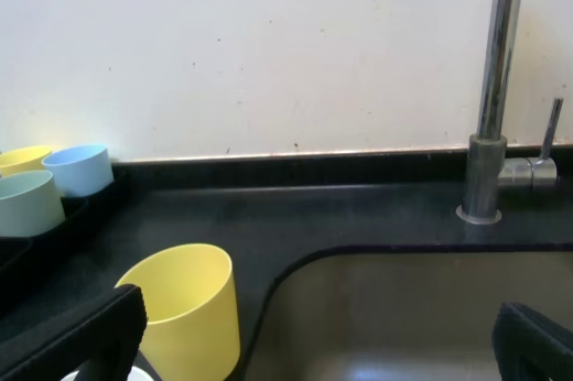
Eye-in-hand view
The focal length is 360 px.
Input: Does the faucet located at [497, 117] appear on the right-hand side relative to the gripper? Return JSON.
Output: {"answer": true}
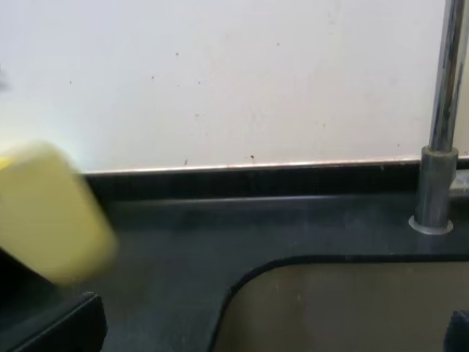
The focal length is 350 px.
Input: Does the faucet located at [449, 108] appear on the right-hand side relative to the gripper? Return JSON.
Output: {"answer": true}
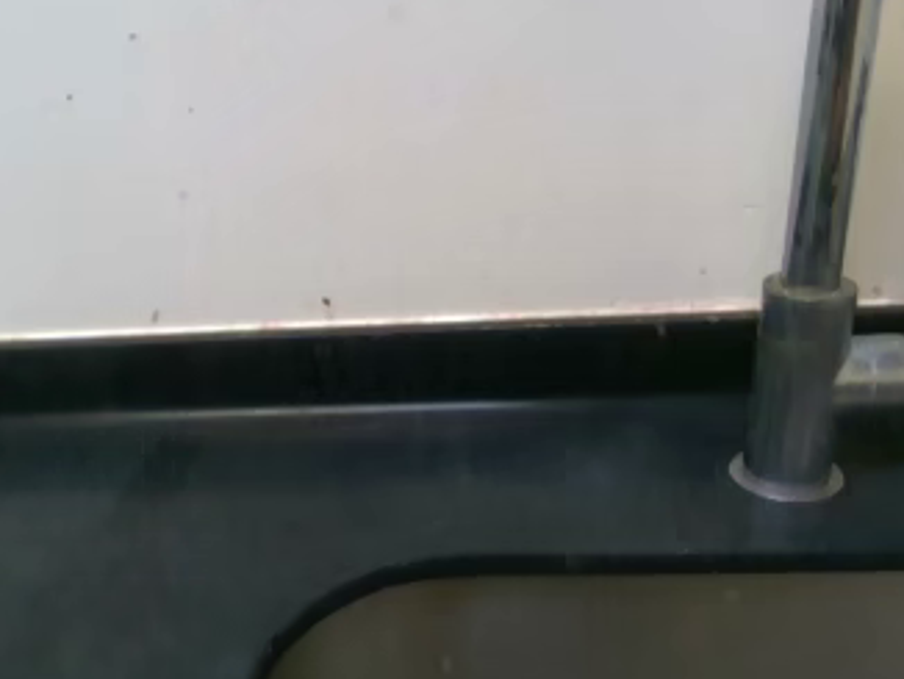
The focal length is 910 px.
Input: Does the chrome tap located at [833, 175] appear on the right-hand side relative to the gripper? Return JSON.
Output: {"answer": true}
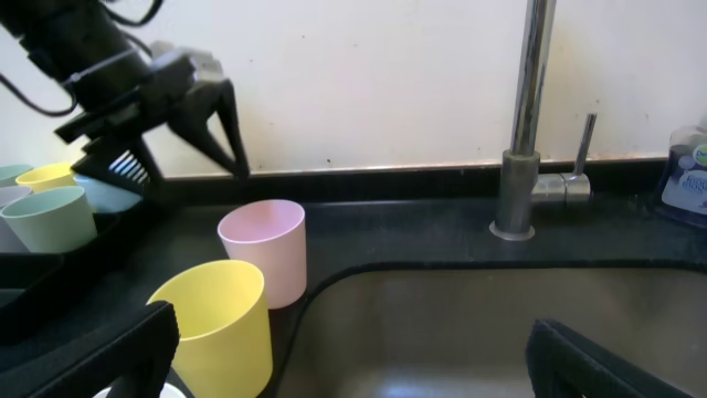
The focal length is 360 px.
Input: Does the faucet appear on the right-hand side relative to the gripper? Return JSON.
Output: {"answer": true}
